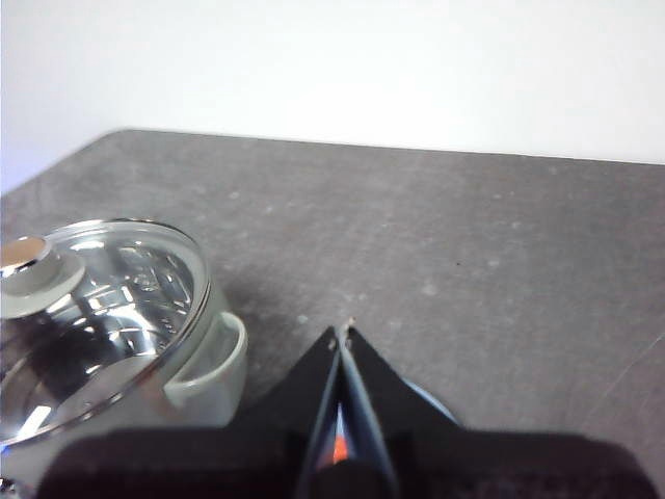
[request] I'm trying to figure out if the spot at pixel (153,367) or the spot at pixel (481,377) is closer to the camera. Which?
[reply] The spot at pixel (153,367)
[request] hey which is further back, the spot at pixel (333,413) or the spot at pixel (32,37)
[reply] The spot at pixel (32,37)
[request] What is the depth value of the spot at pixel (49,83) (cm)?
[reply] Roughly 101.4 cm
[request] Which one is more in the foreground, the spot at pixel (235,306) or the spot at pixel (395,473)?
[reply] The spot at pixel (395,473)
